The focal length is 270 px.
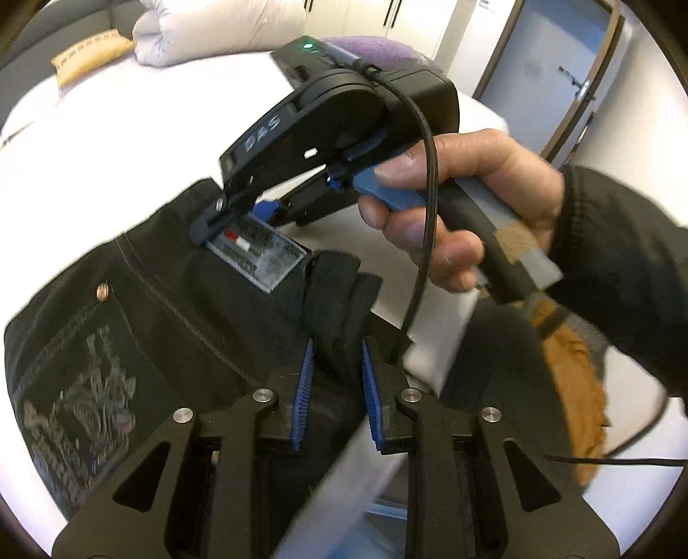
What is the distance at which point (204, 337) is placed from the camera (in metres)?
0.130

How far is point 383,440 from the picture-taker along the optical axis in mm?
63

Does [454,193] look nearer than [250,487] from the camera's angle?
No

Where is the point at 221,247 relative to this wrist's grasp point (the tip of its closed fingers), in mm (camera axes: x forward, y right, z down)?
(25, -71, -54)

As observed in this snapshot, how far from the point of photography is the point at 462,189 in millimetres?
114

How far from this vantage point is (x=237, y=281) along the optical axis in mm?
149

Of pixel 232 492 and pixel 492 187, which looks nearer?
pixel 232 492

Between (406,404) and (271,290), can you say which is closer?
(406,404)

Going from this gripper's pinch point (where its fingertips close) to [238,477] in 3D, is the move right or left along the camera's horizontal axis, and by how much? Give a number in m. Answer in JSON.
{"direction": "left", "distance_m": 0.021}

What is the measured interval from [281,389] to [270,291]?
0.237 ft

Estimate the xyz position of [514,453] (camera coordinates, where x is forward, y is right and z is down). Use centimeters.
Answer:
(4.9, 4.9, 4.8)

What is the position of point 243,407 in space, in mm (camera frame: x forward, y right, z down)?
(69, -27, 38)

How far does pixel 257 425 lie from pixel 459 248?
0.101 meters

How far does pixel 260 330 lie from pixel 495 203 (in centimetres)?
13.8

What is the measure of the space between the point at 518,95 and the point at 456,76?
2.396ft

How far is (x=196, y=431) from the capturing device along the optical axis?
59 millimetres

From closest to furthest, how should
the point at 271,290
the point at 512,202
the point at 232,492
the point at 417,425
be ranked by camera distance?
the point at 232,492 → the point at 417,425 → the point at 512,202 → the point at 271,290

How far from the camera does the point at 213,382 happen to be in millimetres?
120

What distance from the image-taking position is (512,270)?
0.344 ft

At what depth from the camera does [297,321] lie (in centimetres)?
13.7

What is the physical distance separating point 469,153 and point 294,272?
10.8 cm

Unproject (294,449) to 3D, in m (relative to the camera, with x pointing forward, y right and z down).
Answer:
(0.064, -0.012, 0.049)

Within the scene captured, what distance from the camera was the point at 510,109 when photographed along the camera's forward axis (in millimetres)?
1965

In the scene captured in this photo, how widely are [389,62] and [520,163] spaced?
2.865 feet

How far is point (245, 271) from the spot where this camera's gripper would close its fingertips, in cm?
6.9

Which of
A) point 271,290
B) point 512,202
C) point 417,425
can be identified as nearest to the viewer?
point 417,425
